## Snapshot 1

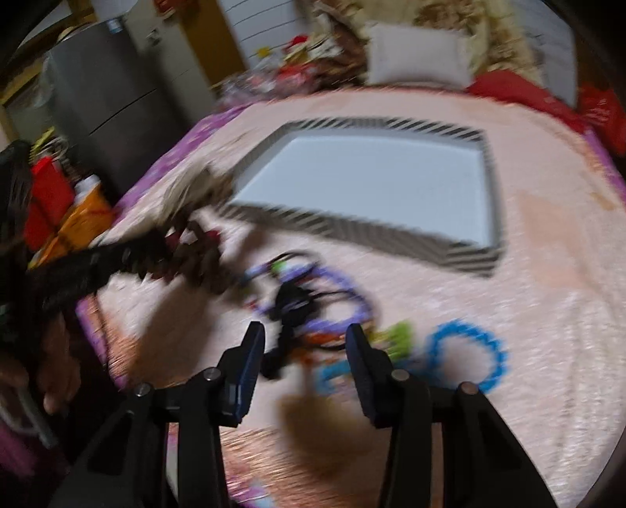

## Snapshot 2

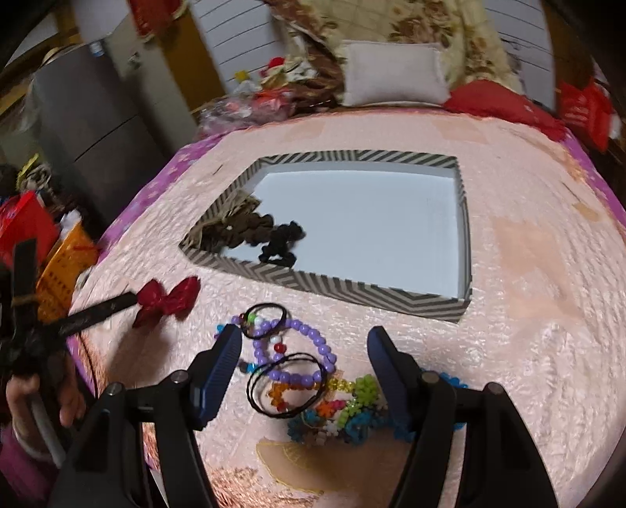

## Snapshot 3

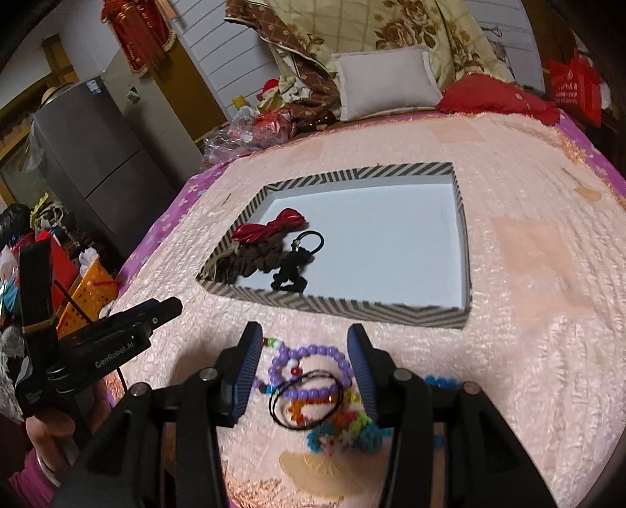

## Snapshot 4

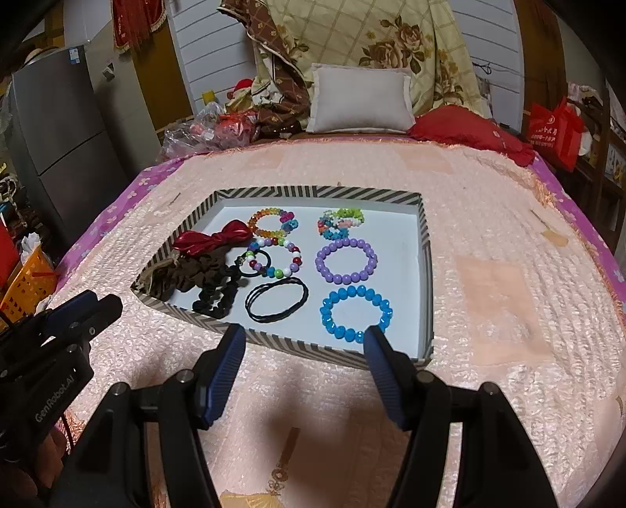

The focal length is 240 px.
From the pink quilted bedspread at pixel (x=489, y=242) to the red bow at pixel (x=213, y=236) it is 36.7 cm.
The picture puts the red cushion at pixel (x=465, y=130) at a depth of 46.4 cm.
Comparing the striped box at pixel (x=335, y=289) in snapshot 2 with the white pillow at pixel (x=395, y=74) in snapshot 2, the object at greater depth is the white pillow.
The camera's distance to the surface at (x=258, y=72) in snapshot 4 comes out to 79.4 cm.
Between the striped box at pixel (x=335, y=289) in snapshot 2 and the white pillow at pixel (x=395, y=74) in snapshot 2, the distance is 89.7 cm.
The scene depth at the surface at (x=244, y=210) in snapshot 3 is 39.5 cm.
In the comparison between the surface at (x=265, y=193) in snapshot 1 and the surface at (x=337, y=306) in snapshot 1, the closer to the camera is the surface at (x=337, y=306) in snapshot 1.
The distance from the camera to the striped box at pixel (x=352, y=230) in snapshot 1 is 19.2 cm.
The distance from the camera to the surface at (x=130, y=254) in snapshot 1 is 13.5 cm.
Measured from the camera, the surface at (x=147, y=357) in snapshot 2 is 22.9 cm away.
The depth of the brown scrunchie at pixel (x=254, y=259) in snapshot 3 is 30.8 cm.
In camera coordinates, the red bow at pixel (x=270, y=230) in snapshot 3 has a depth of 32.7 cm.
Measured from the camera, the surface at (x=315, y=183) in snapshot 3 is 38.3 cm away.
